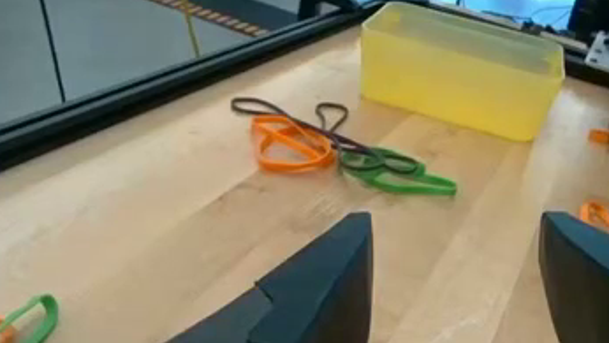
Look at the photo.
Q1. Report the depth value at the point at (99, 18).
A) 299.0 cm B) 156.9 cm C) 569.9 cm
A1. A

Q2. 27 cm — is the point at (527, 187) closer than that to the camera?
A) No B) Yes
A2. A

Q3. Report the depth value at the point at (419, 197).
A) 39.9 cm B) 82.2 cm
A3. A

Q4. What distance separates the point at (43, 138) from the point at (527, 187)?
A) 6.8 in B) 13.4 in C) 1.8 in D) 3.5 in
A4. B

